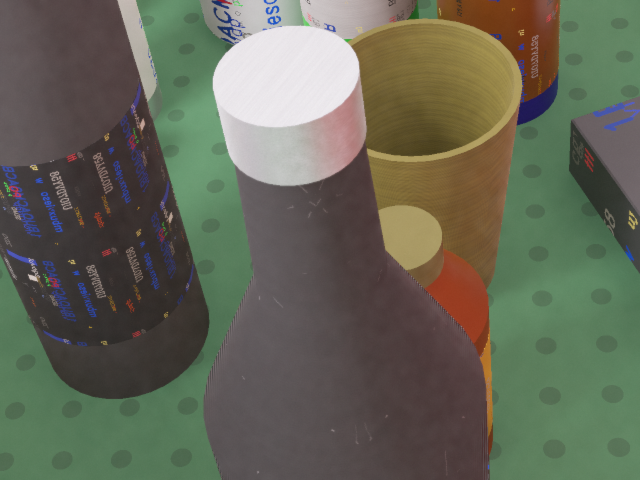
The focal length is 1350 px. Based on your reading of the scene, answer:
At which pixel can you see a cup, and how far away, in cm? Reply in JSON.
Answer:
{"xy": [442, 111], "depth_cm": 59.4}

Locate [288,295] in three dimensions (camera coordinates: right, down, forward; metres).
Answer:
(-0.007, 0.013, 0.306)

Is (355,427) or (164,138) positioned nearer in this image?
(355,427)

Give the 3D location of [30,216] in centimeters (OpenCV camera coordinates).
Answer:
(-10.8, -0.9, 50.4)

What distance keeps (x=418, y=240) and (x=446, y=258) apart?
2.2 cm

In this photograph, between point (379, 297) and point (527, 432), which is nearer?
point (379, 297)

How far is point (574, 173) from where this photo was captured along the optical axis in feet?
2.118

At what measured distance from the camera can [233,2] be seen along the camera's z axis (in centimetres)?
70.9

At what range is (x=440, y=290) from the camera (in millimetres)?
476

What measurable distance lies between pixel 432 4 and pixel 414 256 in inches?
12.36

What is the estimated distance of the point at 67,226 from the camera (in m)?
0.508

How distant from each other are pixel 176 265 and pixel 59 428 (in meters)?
0.093

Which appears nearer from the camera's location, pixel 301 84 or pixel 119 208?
pixel 301 84

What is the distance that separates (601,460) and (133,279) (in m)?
0.204

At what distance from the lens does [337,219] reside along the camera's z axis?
28.8 centimetres

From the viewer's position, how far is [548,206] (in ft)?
2.099

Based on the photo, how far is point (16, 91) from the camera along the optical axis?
0.456m

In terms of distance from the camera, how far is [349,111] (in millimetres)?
270
